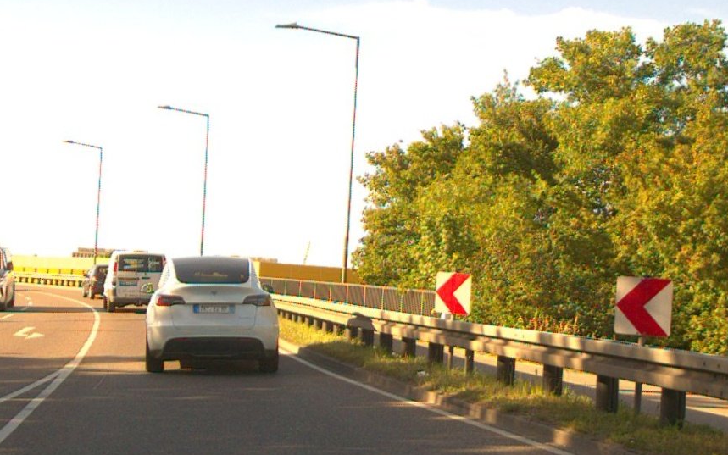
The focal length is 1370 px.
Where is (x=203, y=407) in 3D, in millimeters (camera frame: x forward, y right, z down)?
(14857, -1755, 1876)

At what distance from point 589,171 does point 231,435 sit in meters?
26.8

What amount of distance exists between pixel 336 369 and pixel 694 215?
38.5 ft

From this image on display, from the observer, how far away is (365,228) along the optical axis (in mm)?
42220

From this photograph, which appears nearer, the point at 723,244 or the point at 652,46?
the point at 723,244

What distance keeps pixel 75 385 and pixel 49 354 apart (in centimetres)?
619

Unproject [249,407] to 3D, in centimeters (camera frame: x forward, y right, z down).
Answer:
(1493, -125, 188)

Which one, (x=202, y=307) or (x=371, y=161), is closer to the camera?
(x=202, y=307)

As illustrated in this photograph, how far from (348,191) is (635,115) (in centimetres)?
931

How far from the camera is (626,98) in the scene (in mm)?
42021

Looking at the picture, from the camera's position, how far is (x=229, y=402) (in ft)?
50.6

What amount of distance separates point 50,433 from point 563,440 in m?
4.66

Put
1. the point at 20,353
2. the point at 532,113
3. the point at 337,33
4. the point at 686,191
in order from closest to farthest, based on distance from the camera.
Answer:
1. the point at 20,353
2. the point at 686,191
3. the point at 532,113
4. the point at 337,33

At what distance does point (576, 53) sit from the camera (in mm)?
43834

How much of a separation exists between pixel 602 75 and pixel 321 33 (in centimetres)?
883

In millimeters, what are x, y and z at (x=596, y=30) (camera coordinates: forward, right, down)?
(44963, 7448, -6034)

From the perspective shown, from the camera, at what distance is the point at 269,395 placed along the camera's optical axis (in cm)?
1633

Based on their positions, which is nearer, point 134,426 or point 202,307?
point 134,426

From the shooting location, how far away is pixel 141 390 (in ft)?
55.8

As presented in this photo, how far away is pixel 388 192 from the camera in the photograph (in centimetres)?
4461

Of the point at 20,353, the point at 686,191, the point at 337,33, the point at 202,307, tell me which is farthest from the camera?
the point at 337,33

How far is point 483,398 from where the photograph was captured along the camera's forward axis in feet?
48.1

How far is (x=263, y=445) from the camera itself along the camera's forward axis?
11.8m
